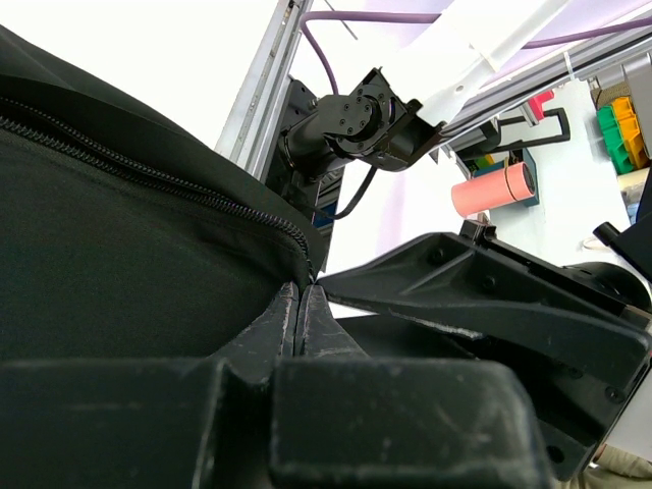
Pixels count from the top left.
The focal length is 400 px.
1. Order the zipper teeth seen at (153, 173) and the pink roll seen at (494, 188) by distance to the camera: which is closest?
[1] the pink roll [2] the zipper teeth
[2] the zipper teeth
